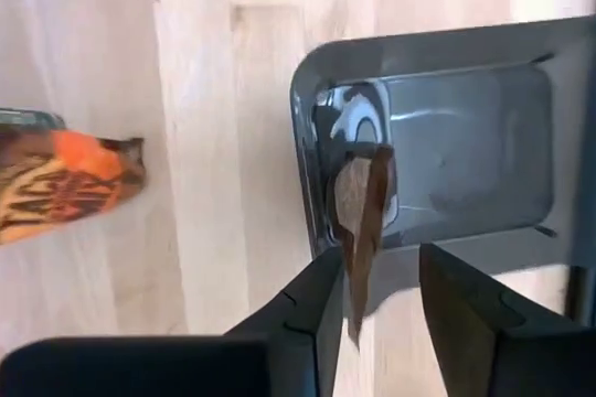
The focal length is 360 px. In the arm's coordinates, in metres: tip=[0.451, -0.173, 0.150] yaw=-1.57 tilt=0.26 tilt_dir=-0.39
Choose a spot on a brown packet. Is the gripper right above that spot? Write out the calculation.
Brown packet: pixel (66, 174)
Where the gripper would land: (363, 238)
Offset right in the image ≈ -0.135 m
Offset up in the image ≈ 0.023 m
Image right, in the arm's axes = (cos(yaw), sin(yaw)) = (cos(-1.57), sin(-1.57)) = (0.001, -1.000)
Image up, in the arm's axes = (-sin(yaw), cos(yaw)) = (1.000, 0.001)
Move = offset right * image right + offset up * image up = -0.135 * (0.001, -1.000) + 0.023 * (1.000, 0.001) = (0.023, 0.135) m
Target = tip + move = (0.451, -0.173) + (0.023, 0.135) = (0.474, -0.038) m
Length of the move = sqrt(0.023^2 + 0.135^2) = 0.137 m
Lined up (within 0.02 m)? 0.137 >= 0.02, so no
